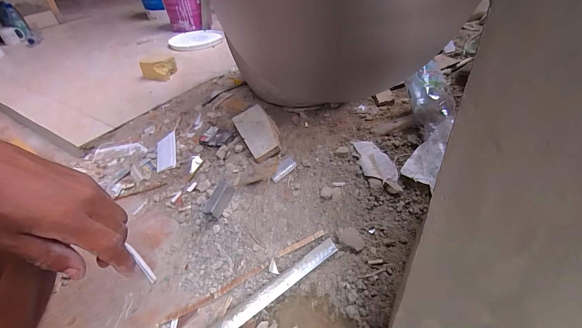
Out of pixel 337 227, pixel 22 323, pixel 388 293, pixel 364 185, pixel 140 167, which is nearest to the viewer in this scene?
pixel 22 323

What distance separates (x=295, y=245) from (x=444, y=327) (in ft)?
1.123

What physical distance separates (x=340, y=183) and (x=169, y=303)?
417 mm

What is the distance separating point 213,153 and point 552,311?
76.5cm

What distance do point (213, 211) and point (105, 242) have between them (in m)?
0.402

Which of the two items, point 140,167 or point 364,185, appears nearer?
point 364,185

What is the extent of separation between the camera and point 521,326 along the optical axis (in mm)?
204

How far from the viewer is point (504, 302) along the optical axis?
0.660 feet

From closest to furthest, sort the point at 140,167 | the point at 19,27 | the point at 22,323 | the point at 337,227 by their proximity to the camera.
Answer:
the point at 22,323
the point at 337,227
the point at 140,167
the point at 19,27

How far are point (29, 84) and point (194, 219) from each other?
48.11 inches

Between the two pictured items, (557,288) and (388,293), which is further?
(388,293)

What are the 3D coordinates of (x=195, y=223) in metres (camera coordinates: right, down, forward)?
(-0.221, 0.138, 0.663)

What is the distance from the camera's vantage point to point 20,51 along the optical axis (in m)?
1.686

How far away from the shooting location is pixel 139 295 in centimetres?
55.0

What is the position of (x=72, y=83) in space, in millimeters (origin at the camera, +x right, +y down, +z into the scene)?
(-939, -346, 1247)

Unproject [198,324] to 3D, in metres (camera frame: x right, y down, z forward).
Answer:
(-0.162, 0.280, 0.501)

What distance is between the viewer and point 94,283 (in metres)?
0.558

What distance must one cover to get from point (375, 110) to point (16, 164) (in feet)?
2.641

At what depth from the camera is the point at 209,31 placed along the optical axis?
5.472 ft

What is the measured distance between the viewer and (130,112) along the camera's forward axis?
39.68 inches

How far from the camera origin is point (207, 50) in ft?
4.727

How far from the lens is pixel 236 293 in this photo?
533 millimetres

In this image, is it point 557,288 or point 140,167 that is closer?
point 557,288
